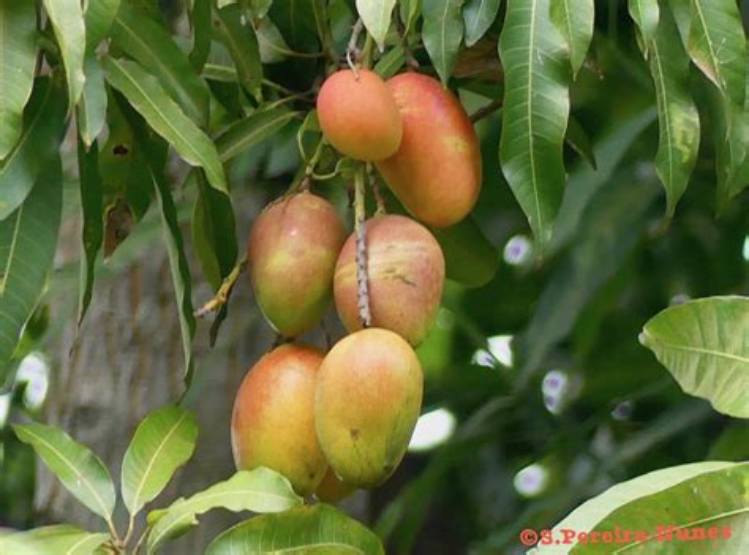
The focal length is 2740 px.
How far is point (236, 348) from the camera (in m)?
2.33
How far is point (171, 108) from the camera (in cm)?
186.3
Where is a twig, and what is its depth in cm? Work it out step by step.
Position in the image: (361, 249)
Edge pixels: (359, 168), (364, 326)
Size in the image = √((364 - 359)² + (326 - 168)²) = 158 px
True size ≈ 10.2 cm
Depth = focal length · true size / size in the image = 2740 · 10.2 / 158 = 176.9 cm
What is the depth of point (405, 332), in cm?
177.0
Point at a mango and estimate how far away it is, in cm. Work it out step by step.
Position in the image: (367, 405)
Edge pixels: (356, 486), (378, 329)
Size in the image = √((378 - 356)² + (486 - 329)²) = 159 px
True size ≈ 9.9 cm
Depth = focal length · true size / size in the image = 2740 · 9.9 / 159 = 170.6 cm
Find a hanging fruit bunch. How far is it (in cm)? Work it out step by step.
Position in the image: (365, 285)
Edge pixels: (302, 494), (410, 73)
Size in the image = √((410 - 302)² + (494 - 73)²) = 435 px
True size ≈ 28.4 cm
Depth = focal length · true size / size in the image = 2740 · 28.4 / 435 = 178.9 cm
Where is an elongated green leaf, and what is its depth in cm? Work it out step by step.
Position in the image: (176, 266)
Edge pixels: (150, 152), (188, 386)
Size in the image = √((188 - 150)² + (386 - 152)²) = 237 px
True size ≈ 16.5 cm
Depth = focal length · true size / size in the image = 2740 · 16.5 / 237 = 190.8 cm
